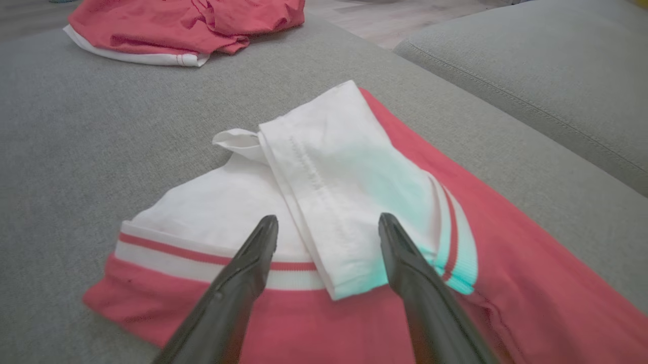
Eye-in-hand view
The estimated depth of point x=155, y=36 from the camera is 23 cm.
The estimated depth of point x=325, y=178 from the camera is 13 cm.
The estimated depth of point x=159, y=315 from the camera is 11 cm.
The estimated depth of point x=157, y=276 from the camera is 11 cm.
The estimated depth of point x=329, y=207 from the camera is 12 cm.
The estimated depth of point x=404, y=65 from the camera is 31 cm.
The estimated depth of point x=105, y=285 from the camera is 11 cm.
